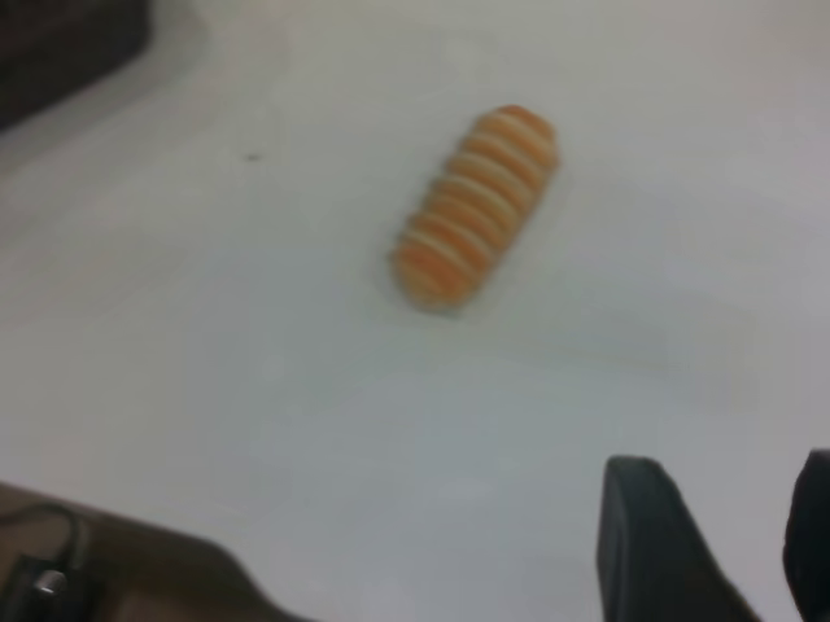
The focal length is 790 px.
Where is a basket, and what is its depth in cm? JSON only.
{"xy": [65, 44], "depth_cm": 50.9}
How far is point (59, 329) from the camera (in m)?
0.480
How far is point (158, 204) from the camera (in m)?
0.515
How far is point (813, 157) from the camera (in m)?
0.521
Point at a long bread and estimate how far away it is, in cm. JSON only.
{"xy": [476, 209], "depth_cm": 46.1}
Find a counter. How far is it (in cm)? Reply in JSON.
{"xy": [326, 390], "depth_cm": 46.2}
